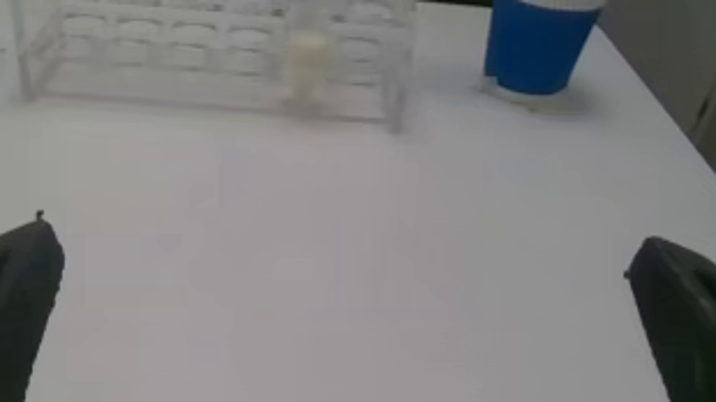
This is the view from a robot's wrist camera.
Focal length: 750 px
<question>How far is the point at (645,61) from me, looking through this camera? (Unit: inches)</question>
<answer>65.4 in</answer>
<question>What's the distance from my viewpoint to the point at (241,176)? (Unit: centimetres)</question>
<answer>42.0 cm</answer>
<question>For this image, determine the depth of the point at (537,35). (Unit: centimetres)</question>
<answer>50.9 cm</answer>
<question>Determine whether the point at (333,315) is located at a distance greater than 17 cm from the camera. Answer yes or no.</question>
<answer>Yes</answer>
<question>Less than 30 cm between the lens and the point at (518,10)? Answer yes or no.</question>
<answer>No</answer>
